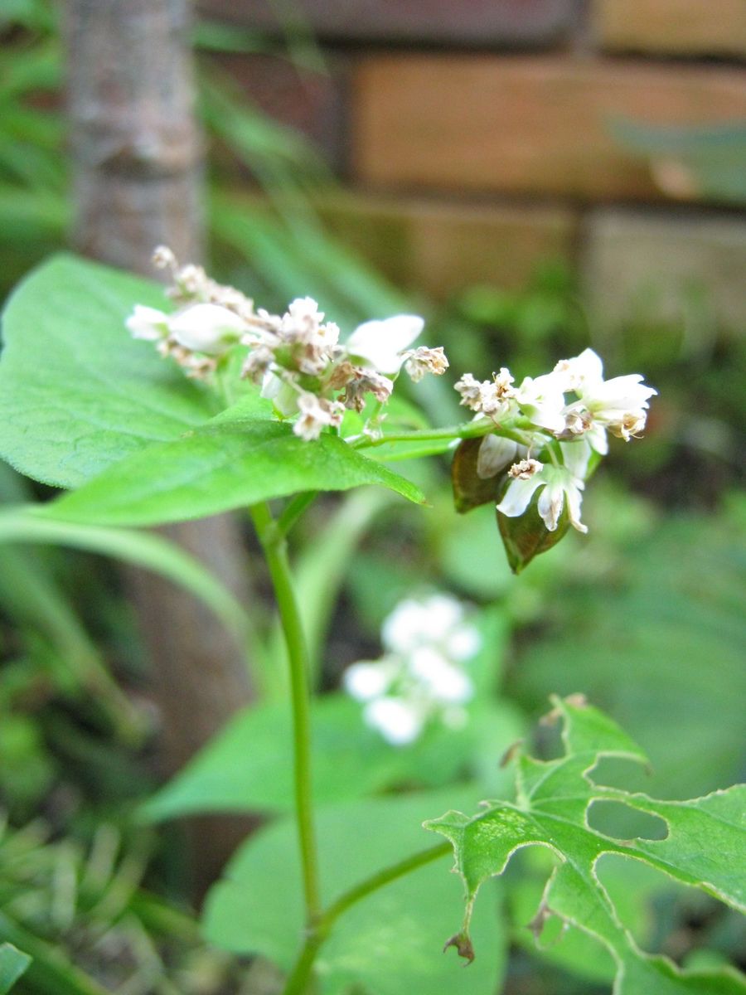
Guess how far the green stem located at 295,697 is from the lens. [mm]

The green stem located at 295,697 sits about 123 mm away.

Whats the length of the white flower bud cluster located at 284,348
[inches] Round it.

Around 1 in long.

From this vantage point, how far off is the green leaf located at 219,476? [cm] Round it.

It's about 10 cm away.

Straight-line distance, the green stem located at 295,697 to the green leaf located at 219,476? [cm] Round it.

Just about 3 cm.

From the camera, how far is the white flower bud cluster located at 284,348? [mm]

Approximately 105 mm.

